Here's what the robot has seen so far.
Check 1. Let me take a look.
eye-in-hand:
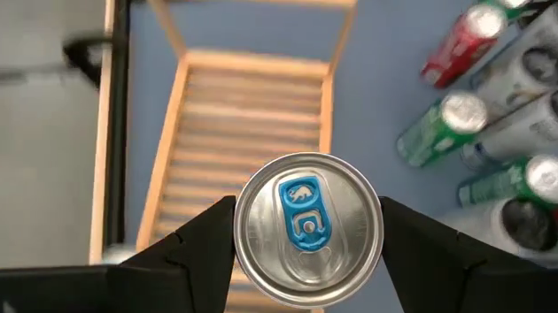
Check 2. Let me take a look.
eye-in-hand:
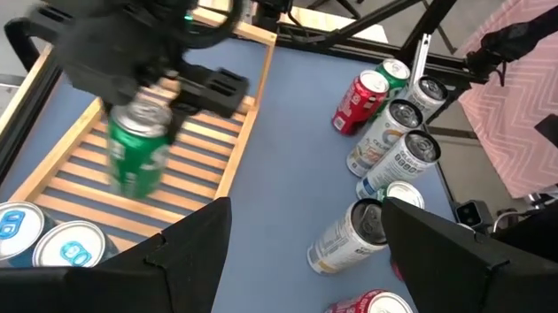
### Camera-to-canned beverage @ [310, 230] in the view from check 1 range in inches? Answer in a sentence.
Its depth is about 3.8 inches.

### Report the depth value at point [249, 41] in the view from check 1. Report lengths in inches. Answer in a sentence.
Point [249, 41] in the view from check 1 sits about 21.2 inches away.

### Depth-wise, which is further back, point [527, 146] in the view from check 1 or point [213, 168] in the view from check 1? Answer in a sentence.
The farther one is point [213, 168] in the view from check 1.

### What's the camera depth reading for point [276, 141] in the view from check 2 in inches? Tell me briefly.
Depth: 20.8 inches.

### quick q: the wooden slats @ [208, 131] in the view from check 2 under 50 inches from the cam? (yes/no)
Yes

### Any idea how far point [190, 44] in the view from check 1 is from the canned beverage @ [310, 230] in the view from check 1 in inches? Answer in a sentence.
I get 20.6 inches.

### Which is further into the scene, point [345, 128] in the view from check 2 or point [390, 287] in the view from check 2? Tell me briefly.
Point [345, 128] in the view from check 2, by depth.

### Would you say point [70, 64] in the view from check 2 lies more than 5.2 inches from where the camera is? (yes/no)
Yes

